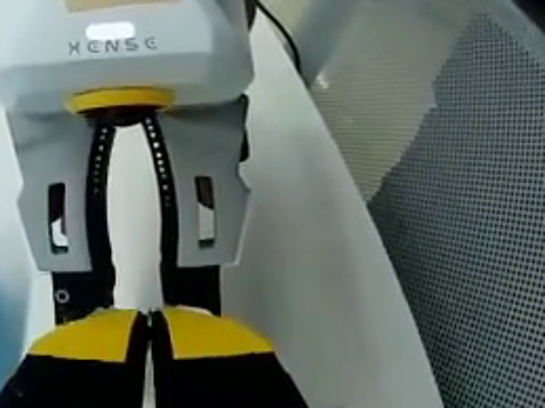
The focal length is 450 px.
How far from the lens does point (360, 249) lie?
0.290 metres

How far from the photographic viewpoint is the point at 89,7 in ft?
0.262

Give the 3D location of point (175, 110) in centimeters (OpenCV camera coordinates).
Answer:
(-3.3, -3.2, 14.9)

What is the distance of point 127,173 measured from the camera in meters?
0.296

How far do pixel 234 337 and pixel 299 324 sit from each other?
0.159 metres

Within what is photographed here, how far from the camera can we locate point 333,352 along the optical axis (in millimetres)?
243

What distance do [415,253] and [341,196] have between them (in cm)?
7.9

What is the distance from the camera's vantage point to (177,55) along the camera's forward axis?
87 millimetres

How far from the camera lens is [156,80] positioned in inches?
3.54

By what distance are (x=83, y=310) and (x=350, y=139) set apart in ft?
1.010

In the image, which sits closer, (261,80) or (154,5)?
(154,5)

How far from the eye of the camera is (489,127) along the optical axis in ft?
0.949

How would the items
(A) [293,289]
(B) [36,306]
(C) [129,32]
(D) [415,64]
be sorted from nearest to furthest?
(C) [129,32]
(B) [36,306]
(A) [293,289]
(D) [415,64]

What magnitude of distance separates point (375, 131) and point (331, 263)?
16.2cm

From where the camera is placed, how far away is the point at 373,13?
36.2 centimetres

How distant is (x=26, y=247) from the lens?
0.245 metres

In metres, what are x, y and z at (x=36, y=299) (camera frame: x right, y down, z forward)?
(-0.129, 0.060, 0.226)

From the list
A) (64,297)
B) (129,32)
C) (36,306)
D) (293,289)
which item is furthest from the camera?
(293,289)

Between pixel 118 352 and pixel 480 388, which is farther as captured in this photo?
pixel 480 388

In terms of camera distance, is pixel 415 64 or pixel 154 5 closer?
pixel 154 5

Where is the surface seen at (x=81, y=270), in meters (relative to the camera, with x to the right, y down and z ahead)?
(-0.068, 0.026, 0.151)

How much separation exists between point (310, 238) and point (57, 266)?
17.3 cm

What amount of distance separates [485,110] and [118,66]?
0.284 m
